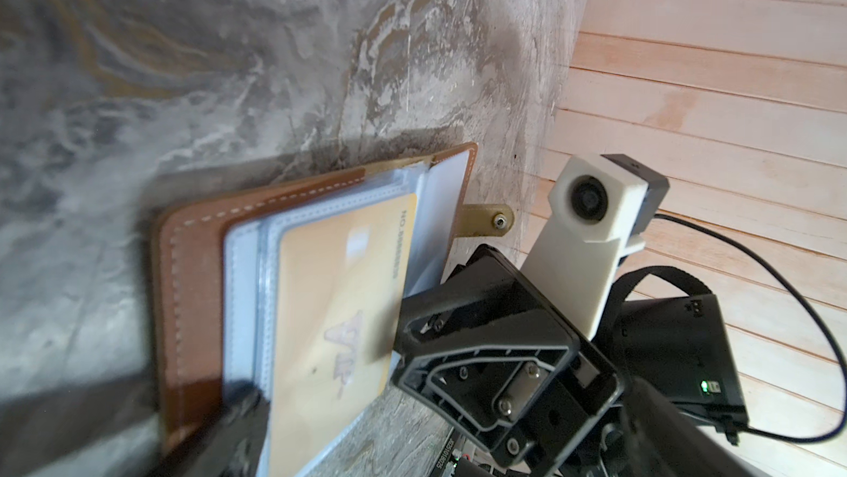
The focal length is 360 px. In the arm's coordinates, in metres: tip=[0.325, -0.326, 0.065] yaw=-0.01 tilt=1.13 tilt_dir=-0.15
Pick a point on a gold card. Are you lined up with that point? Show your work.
Gold card: at (345, 255)
Going straight down, the gripper lands at: (315, 343)
Offset right in the image ≈ 0.017 m
Offset up in the image ≈ 0.019 m
Image right, in the arm's axes = (cos(yaw), sin(yaw)) = (cos(-0.01), sin(-0.01)) = (1.000, -0.010)
Image up, in the arm's axes = (-sin(yaw), cos(yaw)) = (0.010, 1.000)
Move = offset right · image right + offset up · image up = 0.017 · (1.000, -0.010) + 0.019 · (0.010, 1.000) = (0.017, 0.019) m
Target = tip + move = (0.325, -0.326) + (0.017, 0.019) = (0.342, -0.307) m
Distance to move = √(0.017² + 0.019²) = 0.025 m
Lined up (within 0.02 m)? 0.025 ≥ 0.02, so no
